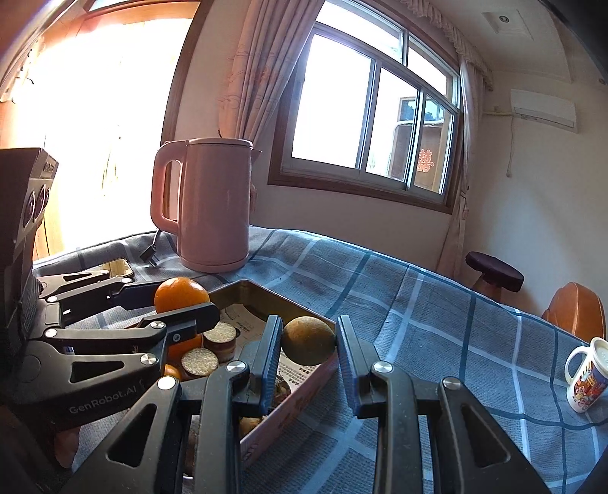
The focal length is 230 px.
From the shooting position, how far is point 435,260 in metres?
2.108

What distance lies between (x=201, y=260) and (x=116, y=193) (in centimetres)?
124.5

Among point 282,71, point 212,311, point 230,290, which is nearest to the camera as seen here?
point 212,311

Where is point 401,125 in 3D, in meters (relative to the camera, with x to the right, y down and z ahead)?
(0.722, -1.030, 1.447)

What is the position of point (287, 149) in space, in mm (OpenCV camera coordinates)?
(-101, -580, 1102)

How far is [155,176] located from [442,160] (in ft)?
7.479

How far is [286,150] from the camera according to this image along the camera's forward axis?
110.6cm

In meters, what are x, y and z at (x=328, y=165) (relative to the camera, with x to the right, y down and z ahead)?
(0.125, -0.562, 1.278)

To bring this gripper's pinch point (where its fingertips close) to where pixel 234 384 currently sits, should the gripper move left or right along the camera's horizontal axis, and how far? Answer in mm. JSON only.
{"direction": "left", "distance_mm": 26}

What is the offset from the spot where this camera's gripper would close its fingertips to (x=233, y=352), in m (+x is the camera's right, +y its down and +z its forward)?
(-0.075, 0.056, 0.087)

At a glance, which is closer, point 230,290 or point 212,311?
point 212,311

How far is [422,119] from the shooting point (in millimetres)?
1425

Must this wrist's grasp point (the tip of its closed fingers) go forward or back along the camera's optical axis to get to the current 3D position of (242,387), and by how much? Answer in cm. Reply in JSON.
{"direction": "back", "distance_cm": 5.8}

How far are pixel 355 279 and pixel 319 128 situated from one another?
1149mm

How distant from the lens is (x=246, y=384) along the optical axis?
0.238 ft

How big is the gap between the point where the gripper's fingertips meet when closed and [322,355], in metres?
0.024

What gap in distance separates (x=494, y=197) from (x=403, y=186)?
44.98 inches

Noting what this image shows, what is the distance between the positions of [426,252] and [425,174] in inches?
28.48

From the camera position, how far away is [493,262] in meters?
1.551

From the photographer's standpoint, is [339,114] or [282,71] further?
[339,114]

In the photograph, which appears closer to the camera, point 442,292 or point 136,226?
point 442,292

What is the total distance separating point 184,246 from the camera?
0.375 meters

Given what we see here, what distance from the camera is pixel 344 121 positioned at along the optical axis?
124.2cm

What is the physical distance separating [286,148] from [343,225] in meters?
0.589

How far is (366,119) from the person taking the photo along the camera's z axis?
1.264 m

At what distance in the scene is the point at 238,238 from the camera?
401 mm

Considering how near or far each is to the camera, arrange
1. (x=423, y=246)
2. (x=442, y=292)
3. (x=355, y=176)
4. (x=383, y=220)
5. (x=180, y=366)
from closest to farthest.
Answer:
(x=180, y=366), (x=442, y=292), (x=355, y=176), (x=383, y=220), (x=423, y=246)
